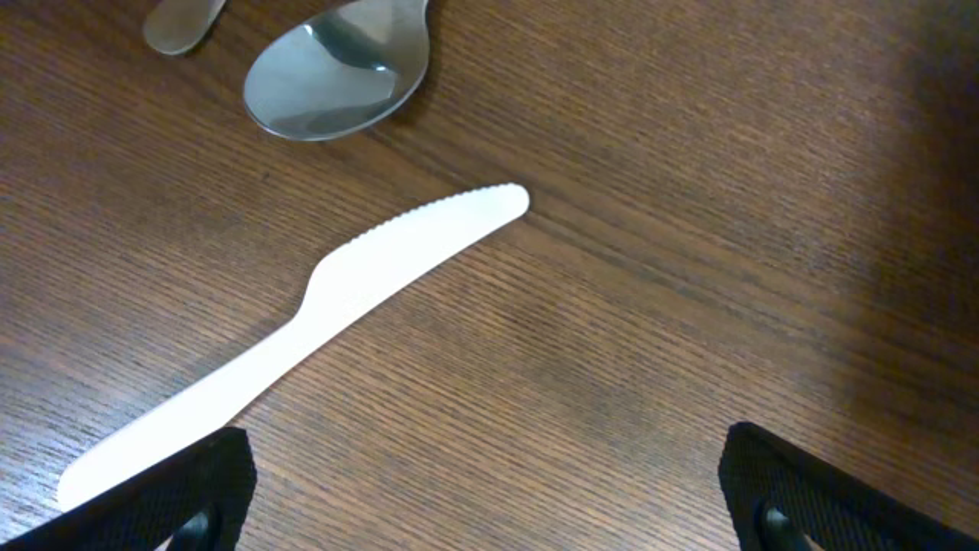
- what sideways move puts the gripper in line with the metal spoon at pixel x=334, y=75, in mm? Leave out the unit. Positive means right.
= -47
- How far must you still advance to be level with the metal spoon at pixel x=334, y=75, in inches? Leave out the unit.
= 3.6
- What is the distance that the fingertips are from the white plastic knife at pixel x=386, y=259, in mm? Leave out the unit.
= 83
